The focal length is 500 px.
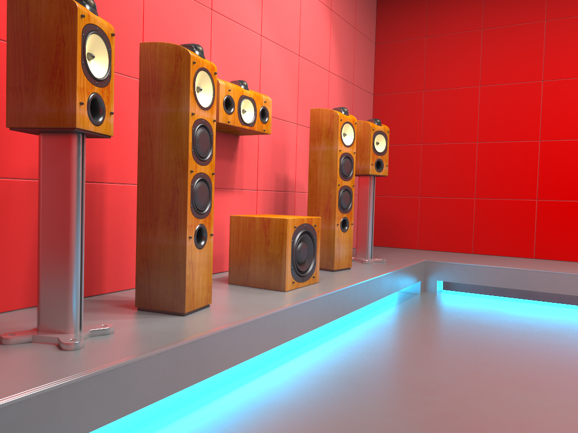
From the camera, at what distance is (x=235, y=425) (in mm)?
1549

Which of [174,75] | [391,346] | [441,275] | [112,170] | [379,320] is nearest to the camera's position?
[174,75]

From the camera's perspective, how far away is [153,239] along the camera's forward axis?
1.93 meters

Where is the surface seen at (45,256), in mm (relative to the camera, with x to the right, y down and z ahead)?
(-751, 124, 1543)

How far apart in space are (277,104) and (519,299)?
7.50ft

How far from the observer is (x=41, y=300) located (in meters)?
1.55

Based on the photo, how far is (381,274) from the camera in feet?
10.2

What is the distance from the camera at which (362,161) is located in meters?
3.63

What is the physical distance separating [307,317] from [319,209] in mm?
1085

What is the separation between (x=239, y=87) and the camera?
8.83 ft

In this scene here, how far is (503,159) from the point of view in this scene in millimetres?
4361

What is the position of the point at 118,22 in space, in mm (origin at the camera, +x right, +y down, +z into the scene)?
(-769, -876, 2255)

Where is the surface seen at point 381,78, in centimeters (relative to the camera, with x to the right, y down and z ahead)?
(91, -136, 491)

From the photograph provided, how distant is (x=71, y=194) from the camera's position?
59.9 inches

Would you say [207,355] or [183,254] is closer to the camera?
[207,355]

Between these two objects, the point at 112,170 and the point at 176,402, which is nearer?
the point at 176,402

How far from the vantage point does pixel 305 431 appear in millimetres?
1528

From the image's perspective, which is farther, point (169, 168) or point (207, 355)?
point (169, 168)

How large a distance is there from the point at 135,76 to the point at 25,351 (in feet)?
4.59

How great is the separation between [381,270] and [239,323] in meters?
1.66

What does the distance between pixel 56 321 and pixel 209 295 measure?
0.65 metres

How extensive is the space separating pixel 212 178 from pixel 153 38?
0.89 m

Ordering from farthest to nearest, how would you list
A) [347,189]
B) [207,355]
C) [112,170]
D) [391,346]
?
[347,189] → [391,346] → [112,170] → [207,355]
